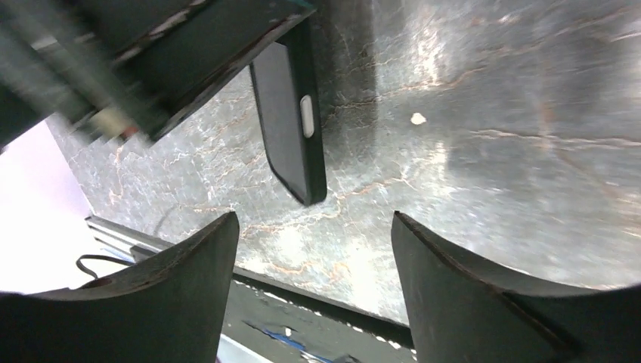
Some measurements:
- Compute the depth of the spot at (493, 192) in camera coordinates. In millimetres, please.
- Around 158 millimetres.
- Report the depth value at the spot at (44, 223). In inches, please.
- Around 23.4 inches.
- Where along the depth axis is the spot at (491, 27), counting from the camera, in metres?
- Around 0.131 metres.
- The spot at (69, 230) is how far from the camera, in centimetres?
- Around 62.5 centimetres.
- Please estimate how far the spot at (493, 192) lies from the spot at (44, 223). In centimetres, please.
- Around 73.8 centimetres.
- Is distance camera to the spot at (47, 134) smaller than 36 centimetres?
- No.
